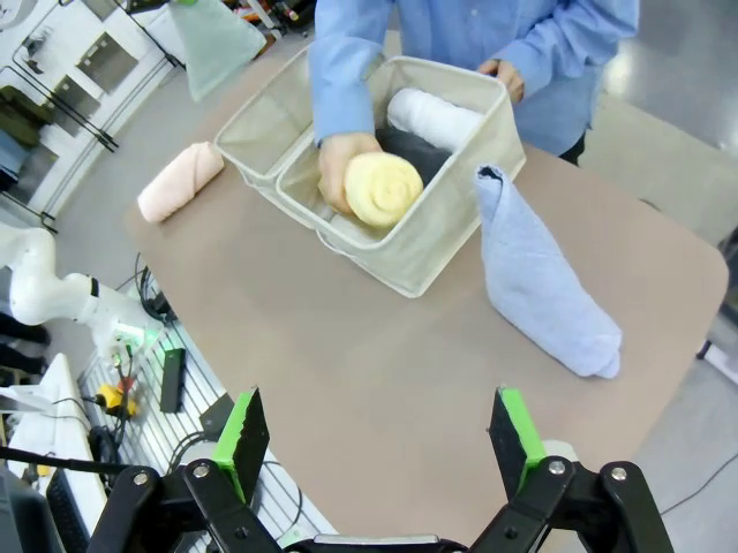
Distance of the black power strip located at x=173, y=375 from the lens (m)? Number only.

0.874

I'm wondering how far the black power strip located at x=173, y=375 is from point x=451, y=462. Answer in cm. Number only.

68.6

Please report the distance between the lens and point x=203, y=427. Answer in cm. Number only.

78.3

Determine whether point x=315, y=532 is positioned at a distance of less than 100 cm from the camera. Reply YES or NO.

YES

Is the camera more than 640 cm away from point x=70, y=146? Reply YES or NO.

NO

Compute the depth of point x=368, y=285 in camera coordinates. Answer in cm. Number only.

60.2

